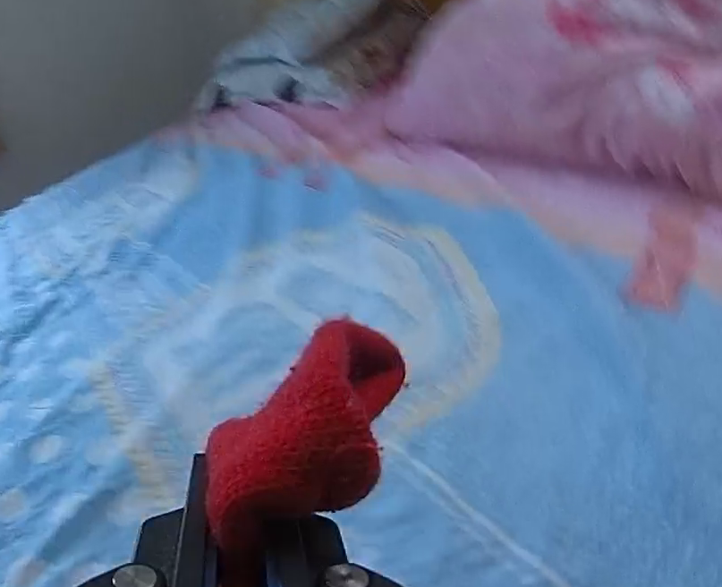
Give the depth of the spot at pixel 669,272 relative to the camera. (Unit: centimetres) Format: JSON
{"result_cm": 39.1}
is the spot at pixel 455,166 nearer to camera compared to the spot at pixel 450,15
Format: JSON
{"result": true}
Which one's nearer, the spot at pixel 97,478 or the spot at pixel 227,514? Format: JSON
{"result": "spot at pixel 227,514"}
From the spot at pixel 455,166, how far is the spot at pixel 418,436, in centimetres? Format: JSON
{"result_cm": 38.1}
